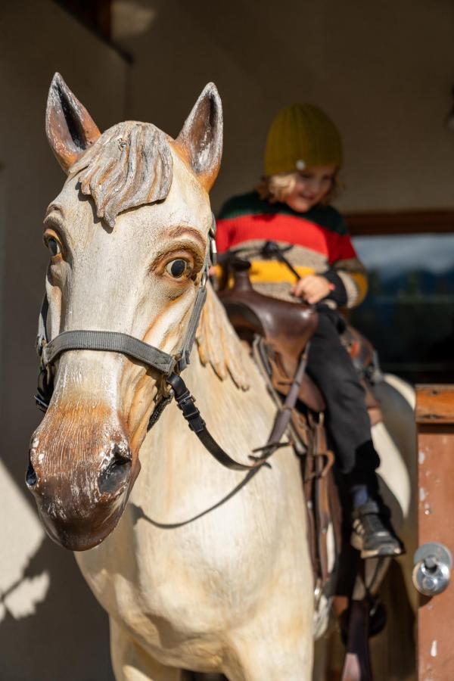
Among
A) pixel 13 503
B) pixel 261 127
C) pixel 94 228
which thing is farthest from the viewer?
pixel 261 127

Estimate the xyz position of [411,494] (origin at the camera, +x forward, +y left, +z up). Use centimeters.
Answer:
(322, -68, -56)

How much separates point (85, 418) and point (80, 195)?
1.56ft

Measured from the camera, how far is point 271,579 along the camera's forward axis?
2344 millimetres

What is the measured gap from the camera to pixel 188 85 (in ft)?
17.0

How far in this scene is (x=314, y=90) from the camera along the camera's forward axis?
5043 mm

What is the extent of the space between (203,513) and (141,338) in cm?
64

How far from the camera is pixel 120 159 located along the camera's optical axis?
1.78m

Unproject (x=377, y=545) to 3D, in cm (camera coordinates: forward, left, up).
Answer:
(259, -45, -61)

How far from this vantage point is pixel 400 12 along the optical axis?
4.91 meters

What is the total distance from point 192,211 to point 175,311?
0.71 ft

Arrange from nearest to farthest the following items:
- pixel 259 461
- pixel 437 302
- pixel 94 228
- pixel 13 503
pixel 94 228
pixel 259 461
pixel 13 503
pixel 437 302

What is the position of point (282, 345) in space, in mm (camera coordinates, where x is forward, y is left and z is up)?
(2744, -174, -15)

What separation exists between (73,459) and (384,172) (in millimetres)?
3786

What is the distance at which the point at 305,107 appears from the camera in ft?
10.3

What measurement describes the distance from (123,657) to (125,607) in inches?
13.4

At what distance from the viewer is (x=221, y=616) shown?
7.34 feet

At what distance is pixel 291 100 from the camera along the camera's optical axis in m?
5.09

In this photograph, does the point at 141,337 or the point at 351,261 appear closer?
the point at 141,337

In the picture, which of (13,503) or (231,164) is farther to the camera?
(231,164)

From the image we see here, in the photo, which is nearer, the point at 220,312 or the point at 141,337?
the point at 141,337

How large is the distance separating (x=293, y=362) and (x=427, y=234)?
3419 mm

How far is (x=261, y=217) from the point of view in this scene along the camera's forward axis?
3158 mm
